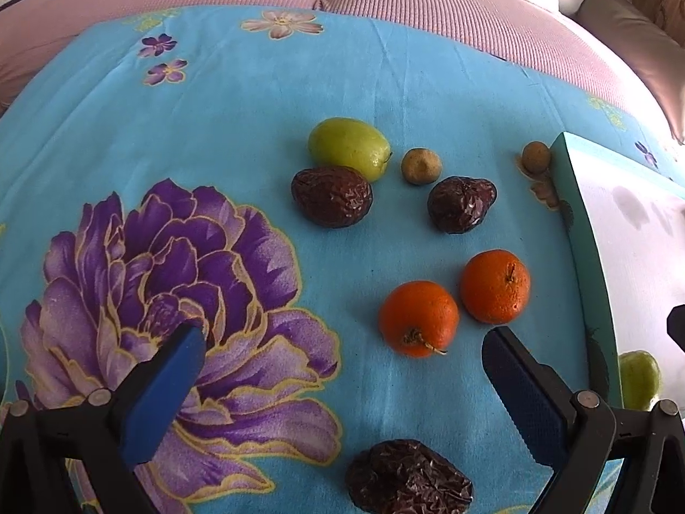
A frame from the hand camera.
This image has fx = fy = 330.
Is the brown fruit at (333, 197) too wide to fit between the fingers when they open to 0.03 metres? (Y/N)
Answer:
Y
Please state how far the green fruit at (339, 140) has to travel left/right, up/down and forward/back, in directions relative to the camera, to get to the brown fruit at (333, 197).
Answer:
left by 0.00 metres / down by 0.03 metres / back by 0.02 metres
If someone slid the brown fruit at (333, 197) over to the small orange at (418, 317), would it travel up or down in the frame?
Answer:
down
